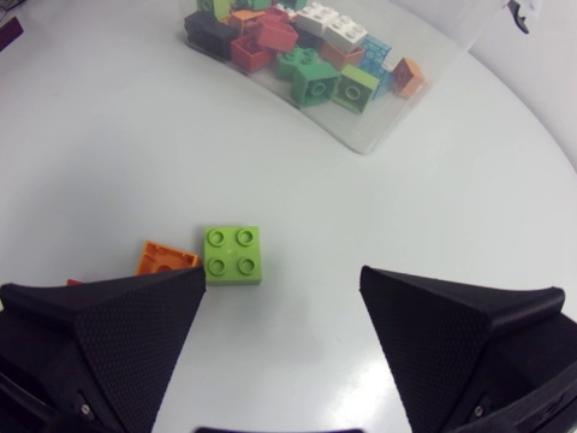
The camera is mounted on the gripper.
**Question:** Which of the spot at (412, 175) and the spot at (321, 396) is the camera farther from?
**Answer:** The spot at (412, 175).

**Question:** How far does the spot at (268, 374) lie from the point of view of this shot?
**Answer:** 0.142 m.

**Question:** Is the spot at (454, 16) nearer to the point the photo was taken from than the spot at (242, 196)? (yes/no)
**Answer:** Yes.

